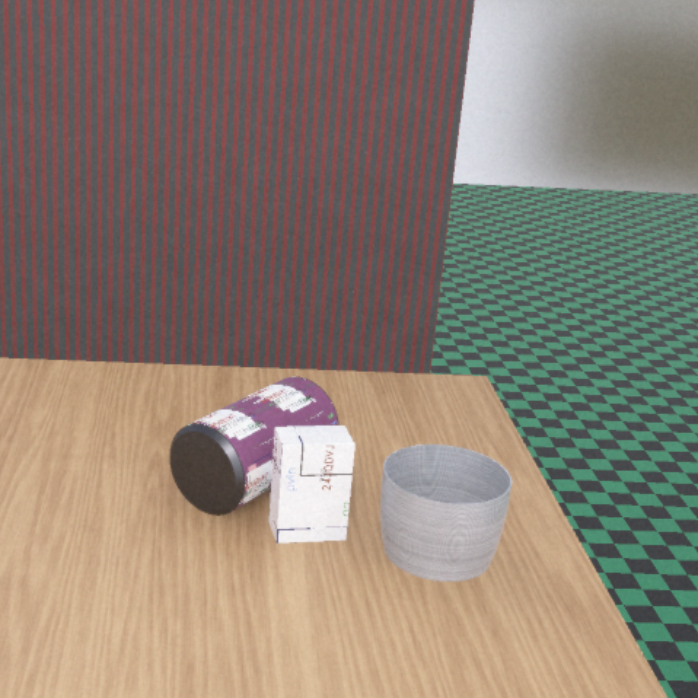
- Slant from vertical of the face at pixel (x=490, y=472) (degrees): 1
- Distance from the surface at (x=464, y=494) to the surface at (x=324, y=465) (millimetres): 108
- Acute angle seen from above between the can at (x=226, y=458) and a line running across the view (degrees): 57
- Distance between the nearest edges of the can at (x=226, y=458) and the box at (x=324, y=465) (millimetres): 8
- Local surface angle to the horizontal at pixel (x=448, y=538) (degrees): 86
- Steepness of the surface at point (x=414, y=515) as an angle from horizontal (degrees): 89
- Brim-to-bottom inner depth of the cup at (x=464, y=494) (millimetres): 55
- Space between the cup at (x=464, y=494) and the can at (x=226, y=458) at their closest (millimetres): 73
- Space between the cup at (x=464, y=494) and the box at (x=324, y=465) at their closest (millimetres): 19
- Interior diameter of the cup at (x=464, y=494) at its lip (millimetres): 80
